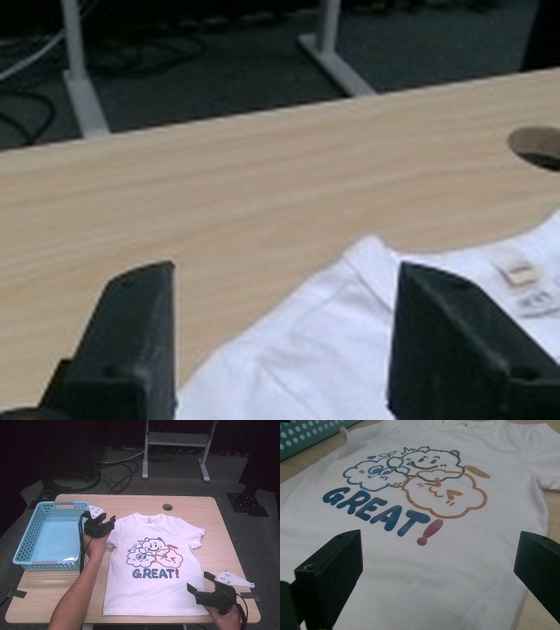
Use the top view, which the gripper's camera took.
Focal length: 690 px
Give the depth of the surface at (71, 284) relative to the camera. Reply in plain English.

It's about 27.3 centimetres away.

What's the camera depth reading for the surface at (309, 332)? Reply in plain English.

The camera is 25.7 centimetres from the surface at (309, 332).

How far is the surface at (116, 230) from where the picture was taken? Reply in plain English.

Roughly 30.4 centimetres from the viewpoint.

closer one? the surface at (341, 176) / the surface at (421, 8)
Reply in plain English.

Looks like the surface at (341, 176).

i need the depth for the surface at (218, 214)
Reply in plain English.

Looks like 31.9 centimetres.

